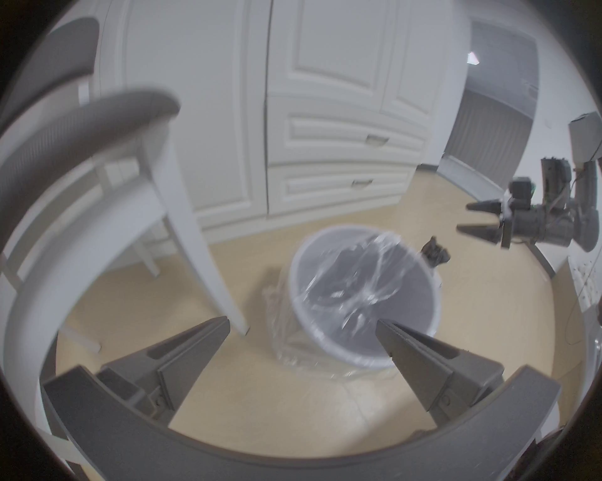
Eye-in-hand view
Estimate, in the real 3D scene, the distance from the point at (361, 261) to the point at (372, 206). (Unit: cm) 62.0
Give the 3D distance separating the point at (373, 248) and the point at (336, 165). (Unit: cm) 37.6
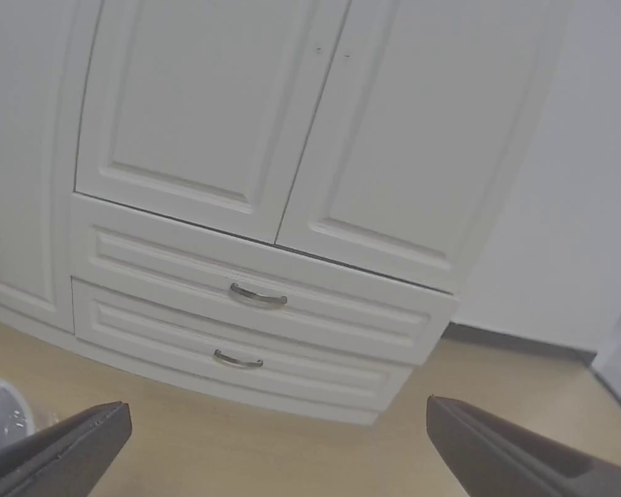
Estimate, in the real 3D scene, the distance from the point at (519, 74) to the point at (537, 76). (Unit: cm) 4.2
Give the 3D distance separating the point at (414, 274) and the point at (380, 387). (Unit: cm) 31.1
